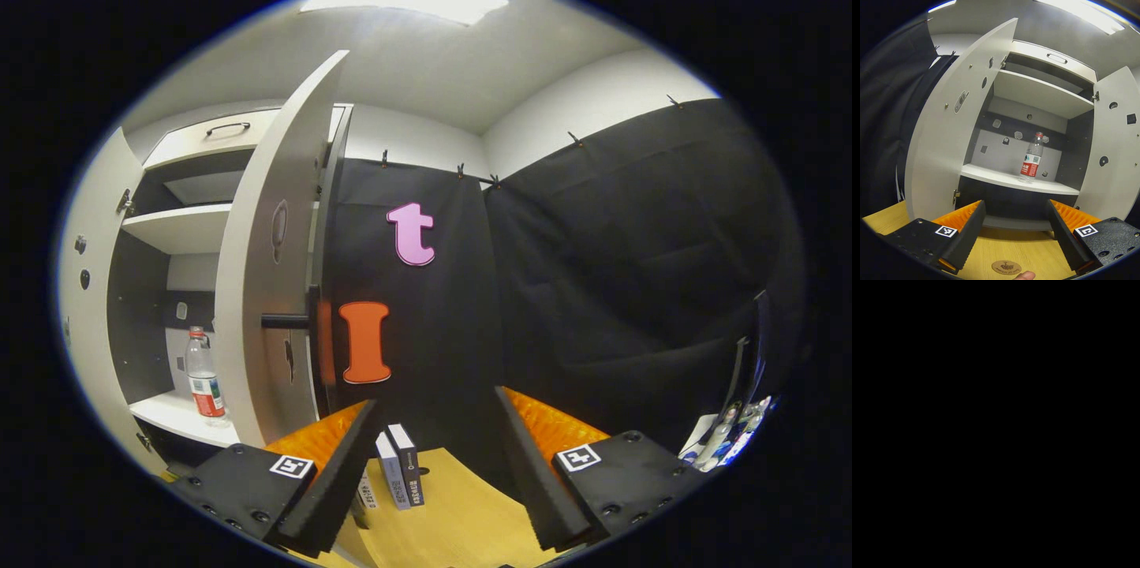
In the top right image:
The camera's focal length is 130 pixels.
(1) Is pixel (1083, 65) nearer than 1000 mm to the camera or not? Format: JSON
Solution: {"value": true}
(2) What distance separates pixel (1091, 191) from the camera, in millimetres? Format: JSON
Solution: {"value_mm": 333}
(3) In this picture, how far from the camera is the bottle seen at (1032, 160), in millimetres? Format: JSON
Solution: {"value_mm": 468}
